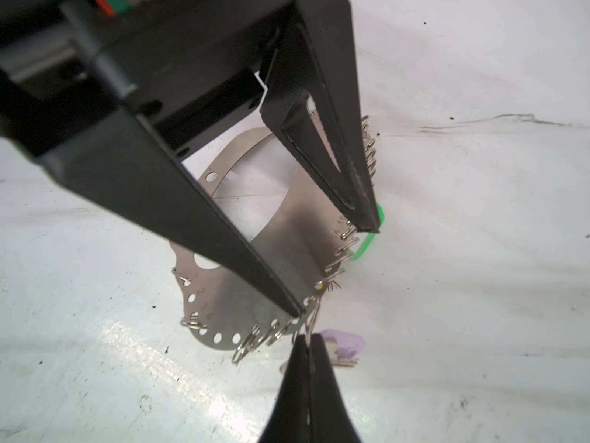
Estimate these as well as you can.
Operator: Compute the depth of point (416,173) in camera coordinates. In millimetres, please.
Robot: ~188 millimetres
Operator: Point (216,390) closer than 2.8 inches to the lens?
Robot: no
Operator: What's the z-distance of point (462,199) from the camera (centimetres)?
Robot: ~18 centimetres
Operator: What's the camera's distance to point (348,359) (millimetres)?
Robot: ~169 millimetres
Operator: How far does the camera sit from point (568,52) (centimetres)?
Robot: ~20 centimetres
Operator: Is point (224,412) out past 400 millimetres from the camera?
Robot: no
